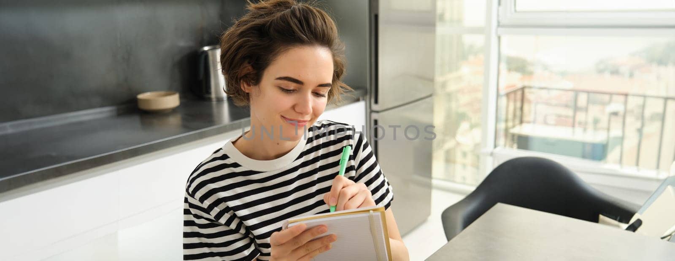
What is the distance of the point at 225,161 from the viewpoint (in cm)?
114

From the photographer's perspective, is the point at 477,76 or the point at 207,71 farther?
the point at 477,76

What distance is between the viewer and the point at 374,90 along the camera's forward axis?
2574mm

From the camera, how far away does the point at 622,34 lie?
2.76 m

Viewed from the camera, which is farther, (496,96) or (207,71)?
(496,96)

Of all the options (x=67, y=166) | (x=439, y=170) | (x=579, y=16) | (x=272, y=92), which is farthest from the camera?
(x=439, y=170)

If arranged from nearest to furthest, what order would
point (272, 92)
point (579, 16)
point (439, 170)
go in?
point (272, 92)
point (579, 16)
point (439, 170)

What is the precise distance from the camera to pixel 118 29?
7.06 ft

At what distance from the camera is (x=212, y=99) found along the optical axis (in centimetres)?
243

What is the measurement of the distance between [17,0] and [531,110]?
2715 mm

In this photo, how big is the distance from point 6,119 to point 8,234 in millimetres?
689

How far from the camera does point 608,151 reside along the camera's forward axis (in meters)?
3.02

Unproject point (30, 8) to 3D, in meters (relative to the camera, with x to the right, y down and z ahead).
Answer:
(-1.10, -0.44, 1.88)

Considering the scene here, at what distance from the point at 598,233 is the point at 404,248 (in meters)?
0.51

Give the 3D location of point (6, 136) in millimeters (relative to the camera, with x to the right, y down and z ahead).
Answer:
(-1143, 21, 1819)

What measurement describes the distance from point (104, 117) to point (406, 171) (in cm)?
150

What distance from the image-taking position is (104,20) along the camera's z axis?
2104 millimetres

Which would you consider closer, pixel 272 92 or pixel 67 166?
pixel 272 92

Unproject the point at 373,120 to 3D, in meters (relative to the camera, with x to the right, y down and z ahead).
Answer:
(0.18, -0.05, 2.61)

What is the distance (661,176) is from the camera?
2830 mm

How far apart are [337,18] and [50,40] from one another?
1.26 metres

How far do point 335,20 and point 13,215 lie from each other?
1.62 meters

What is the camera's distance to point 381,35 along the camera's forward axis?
8.14 feet
